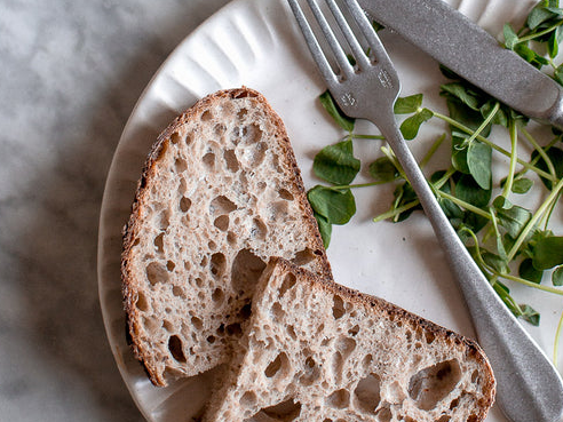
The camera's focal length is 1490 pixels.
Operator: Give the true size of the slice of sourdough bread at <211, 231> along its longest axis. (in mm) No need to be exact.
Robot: roughly 108 mm
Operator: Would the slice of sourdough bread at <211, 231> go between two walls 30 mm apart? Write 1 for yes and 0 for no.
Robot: 0
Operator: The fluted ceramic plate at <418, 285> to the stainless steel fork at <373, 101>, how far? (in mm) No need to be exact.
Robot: roughly 68 mm
